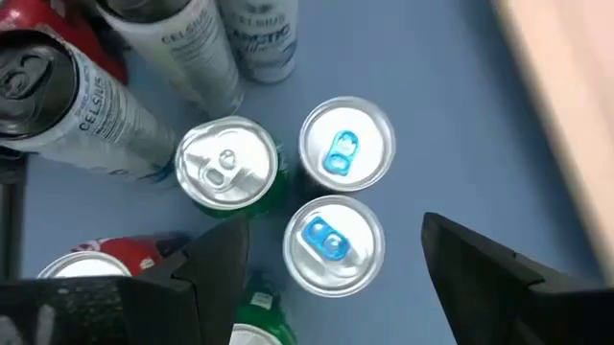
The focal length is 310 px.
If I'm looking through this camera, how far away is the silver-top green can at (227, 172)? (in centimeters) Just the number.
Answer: 16.2
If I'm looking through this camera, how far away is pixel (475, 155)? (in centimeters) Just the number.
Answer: 30.7
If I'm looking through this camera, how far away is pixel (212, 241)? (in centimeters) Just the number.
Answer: 8.0
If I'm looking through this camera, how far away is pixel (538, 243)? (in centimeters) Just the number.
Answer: 29.6
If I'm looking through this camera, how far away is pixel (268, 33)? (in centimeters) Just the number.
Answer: 22.0
